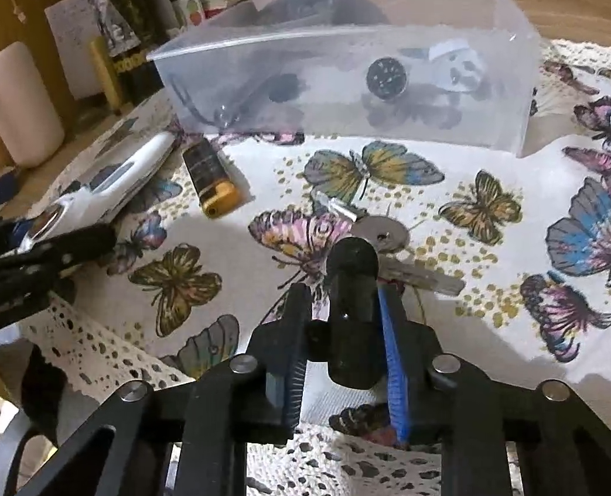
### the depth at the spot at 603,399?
I'd estimate 83 millimeters.

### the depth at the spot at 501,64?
I'd estimate 146 millimeters.

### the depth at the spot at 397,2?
I'd estimate 266 millimeters.

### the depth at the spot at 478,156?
I'd estimate 184 millimeters.

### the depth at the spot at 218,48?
I'd estimate 198 millimeters.

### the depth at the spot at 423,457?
I'd estimate 96 millimeters.

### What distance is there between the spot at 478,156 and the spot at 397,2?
They're about 192 millimeters apart.

